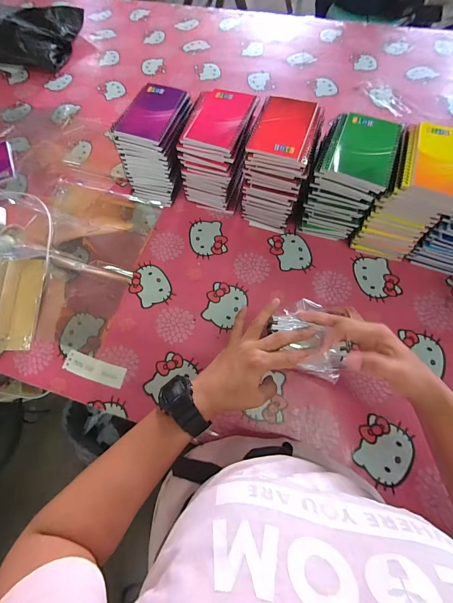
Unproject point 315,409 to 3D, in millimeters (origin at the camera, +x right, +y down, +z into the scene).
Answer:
(130, 155, 487)

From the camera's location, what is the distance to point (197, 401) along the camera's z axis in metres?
0.353

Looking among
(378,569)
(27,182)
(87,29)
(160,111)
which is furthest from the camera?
(87,29)

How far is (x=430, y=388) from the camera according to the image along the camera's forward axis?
1.064 feet

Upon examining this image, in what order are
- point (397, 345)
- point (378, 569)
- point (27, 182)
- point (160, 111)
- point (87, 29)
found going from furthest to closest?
point (87, 29)
point (27, 182)
point (160, 111)
point (397, 345)
point (378, 569)

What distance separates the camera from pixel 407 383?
1.063 feet

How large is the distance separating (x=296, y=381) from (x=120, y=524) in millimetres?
294

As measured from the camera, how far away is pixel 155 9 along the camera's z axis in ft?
2.725

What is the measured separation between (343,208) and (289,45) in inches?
26.75

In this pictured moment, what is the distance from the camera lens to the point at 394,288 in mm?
551

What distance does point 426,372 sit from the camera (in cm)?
32.5

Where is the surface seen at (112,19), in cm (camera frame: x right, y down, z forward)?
(-38.3, -95.2, 80.7)

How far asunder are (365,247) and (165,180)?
15.58 inches

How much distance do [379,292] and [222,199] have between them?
0.332 m

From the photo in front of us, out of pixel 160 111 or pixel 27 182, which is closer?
pixel 160 111

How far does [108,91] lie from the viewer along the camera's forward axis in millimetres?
698

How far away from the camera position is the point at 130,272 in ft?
1.778

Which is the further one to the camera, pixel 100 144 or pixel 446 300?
pixel 100 144

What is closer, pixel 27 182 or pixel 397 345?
pixel 397 345

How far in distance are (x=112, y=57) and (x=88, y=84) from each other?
0.133 metres

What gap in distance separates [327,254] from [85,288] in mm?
462

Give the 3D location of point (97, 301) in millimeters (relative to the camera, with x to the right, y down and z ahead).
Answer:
(-241, -5, 526)

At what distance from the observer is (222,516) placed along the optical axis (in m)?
0.235
